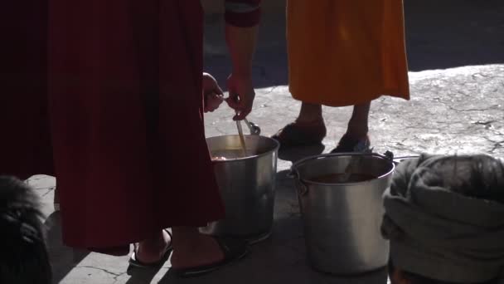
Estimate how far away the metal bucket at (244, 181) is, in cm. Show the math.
Opposite edges: (246, 134), (246, 239)
Physical size ≈ 35.3 cm
Size in the image = 239 - 134 = 105 px
Focal length ≈ 850 px
Distance = focal length * physical size / size in the image = 850 * 35.3 / 105 = 285.8 cm
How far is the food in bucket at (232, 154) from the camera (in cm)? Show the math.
Opposite edges: (210, 155), (253, 154)
Physical size ≈ 15.2 cm
Size in the image = sqrt((253 - 210)^2 + (155 - 154)^2) = 43 px
Distance = focal length * physical size / size in the image = 850 * 15.2 / 43 = 300.5 cm
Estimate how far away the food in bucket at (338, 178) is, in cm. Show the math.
Opposite edges: (309, 178), (375, 178)
Physical size ≈ 20.4 cm
Size in the image = 375 - 309 = 66 px
Distance = focal length * physical size / size in the image = 850 * 20.4 / 66 = 262.7 cm
